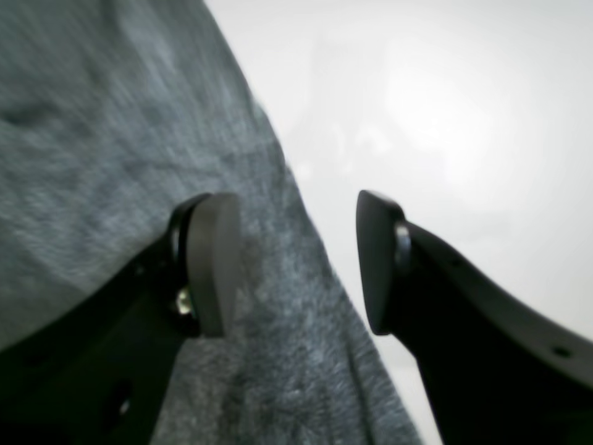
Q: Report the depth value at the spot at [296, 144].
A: It's 166 millimetres away.
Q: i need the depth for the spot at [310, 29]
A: It's about 167 millimetres away.
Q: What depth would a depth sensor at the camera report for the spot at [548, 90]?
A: Estimated at 172 millimetres.
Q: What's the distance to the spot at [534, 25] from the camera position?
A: Roughly 173 millimetres from the viewpoint.
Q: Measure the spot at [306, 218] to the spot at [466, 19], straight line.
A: That's roughly 129 millimetres.
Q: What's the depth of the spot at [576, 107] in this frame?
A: The camera is 173 millimetres from the spot at [576, 107].
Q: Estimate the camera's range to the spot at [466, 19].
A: Depth: 170 millimetres.
